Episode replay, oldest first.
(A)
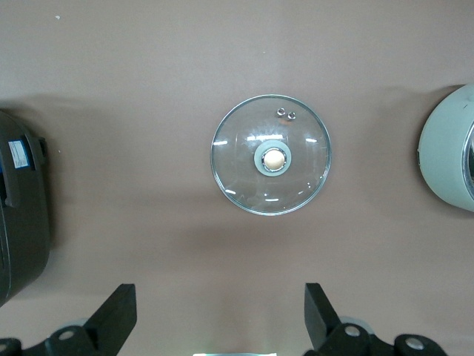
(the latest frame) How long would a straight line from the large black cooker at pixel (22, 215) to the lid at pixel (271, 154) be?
44.0 cm.
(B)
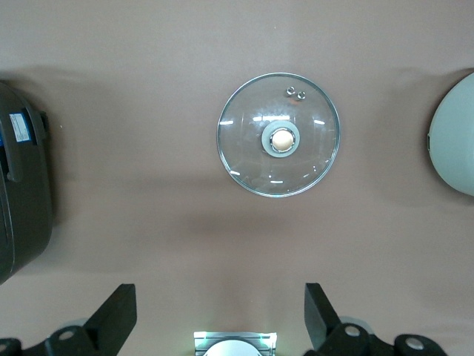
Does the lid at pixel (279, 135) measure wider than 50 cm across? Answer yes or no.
No.
